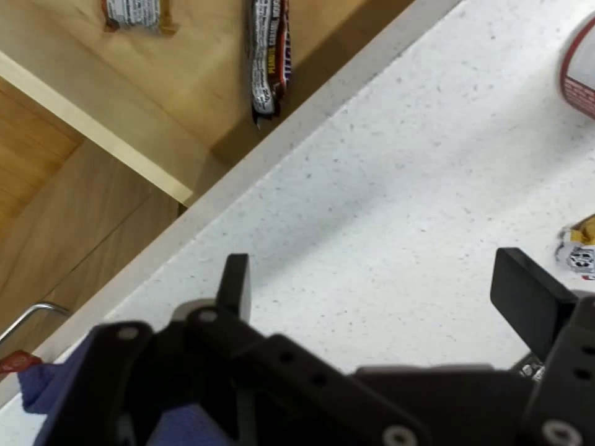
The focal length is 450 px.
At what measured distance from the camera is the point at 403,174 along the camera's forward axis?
0.832 feet

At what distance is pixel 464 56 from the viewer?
21.7 centimetres

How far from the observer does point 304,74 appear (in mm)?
367

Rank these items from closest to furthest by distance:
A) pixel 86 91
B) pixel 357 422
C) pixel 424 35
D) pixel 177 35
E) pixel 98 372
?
pixel 357 422 → pixel 98 372 → pixel 424 35 → pixel 86 91 → pixel 177 35

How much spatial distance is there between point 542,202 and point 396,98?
0.128 metres

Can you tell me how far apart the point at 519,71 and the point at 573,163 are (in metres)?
0.078

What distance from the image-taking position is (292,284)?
29.0cm

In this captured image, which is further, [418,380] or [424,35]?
[424,35]

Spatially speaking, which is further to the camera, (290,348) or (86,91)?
(86,91)

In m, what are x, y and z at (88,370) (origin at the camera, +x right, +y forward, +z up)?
(-0.044, 0.095, -0.031)

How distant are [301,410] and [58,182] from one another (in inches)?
39.99

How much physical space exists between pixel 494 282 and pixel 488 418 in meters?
0.086

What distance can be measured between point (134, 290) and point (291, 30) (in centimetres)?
22.2

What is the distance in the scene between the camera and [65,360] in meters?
0.284

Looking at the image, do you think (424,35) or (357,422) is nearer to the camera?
(357,422)

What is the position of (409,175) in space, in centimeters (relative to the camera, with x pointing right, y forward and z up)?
(6.2, 25.5, 2.6)

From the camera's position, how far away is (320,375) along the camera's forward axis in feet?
0.290

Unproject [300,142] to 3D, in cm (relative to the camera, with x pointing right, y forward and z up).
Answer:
(0.1, 23.2, 4.1)

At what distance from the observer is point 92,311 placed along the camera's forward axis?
0.961ft

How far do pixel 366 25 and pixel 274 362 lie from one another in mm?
321

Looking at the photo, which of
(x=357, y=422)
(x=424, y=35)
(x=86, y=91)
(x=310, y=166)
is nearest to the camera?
(x=357, y=422)

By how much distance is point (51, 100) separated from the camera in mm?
265

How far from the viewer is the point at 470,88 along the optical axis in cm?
22.9
